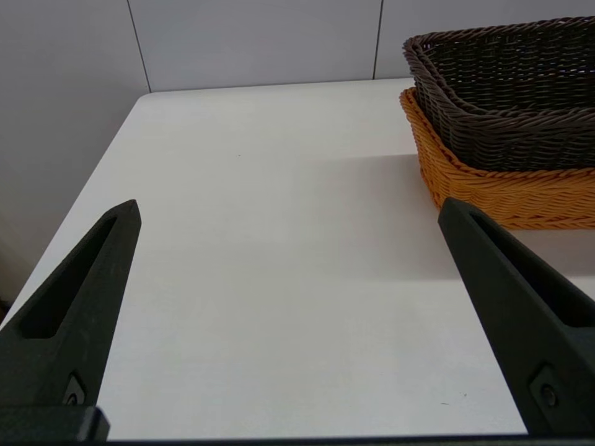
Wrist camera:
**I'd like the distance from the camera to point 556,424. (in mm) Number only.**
74

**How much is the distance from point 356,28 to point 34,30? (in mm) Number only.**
533

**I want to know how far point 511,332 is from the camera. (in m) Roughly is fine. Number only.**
0.09

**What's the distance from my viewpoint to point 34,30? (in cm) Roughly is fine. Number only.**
63

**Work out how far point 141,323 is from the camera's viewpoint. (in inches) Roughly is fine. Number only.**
13

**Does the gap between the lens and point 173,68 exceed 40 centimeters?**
Yep

